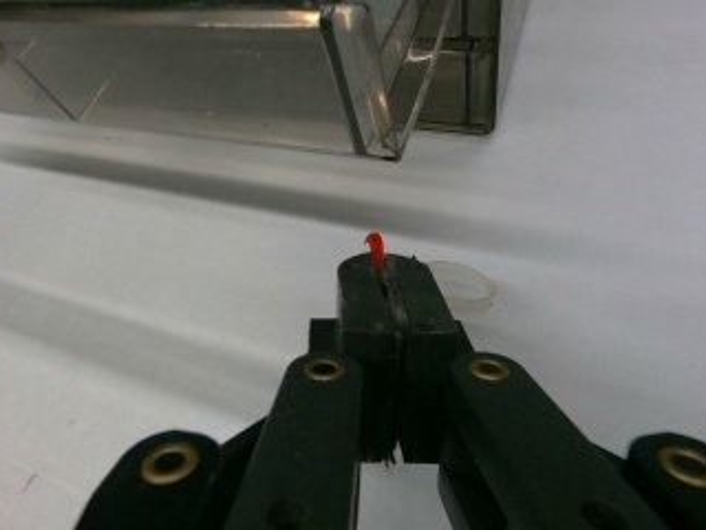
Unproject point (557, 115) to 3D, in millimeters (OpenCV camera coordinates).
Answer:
(71, -52, 169)

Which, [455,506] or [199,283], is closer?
[455,506]

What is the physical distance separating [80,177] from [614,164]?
20.9 cm

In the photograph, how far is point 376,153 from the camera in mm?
85

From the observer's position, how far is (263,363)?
0.14 metres

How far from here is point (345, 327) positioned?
0.08 metres

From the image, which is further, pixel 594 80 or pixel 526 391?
pixel 594 80

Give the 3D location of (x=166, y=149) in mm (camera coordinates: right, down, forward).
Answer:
(-80, -50, 204)

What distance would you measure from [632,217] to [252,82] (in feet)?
0.39

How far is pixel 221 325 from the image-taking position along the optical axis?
152 mm

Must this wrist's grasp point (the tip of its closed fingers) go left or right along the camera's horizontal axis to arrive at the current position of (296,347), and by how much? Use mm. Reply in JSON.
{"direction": "left", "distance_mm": 22}

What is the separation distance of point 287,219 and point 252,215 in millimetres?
14

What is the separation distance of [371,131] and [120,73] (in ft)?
0.16

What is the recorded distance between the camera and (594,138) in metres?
0.16

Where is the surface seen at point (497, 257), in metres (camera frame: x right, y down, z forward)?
(0.043, -0.002, 0.145)

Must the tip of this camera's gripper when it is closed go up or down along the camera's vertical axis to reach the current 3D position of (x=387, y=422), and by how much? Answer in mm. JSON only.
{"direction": "down", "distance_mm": 20}

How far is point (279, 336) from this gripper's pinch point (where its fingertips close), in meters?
0.05

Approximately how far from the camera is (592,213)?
0.15 metres

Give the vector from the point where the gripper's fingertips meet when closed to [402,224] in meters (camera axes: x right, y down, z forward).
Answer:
(0.011, -0.020, 0.045)

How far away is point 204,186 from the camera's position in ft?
0.61

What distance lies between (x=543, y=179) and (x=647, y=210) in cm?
3.1

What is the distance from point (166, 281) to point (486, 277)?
10.7 cm

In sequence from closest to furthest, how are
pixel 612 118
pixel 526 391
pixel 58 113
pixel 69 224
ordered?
pixel 526 391, pixel 58 113, pixel 612 118, pixel 69 224

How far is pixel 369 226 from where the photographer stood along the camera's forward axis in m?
0.16

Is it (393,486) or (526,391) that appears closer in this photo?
(526,391)

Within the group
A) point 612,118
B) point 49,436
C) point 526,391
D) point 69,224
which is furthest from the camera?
point 69,224

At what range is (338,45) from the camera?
6.6cm
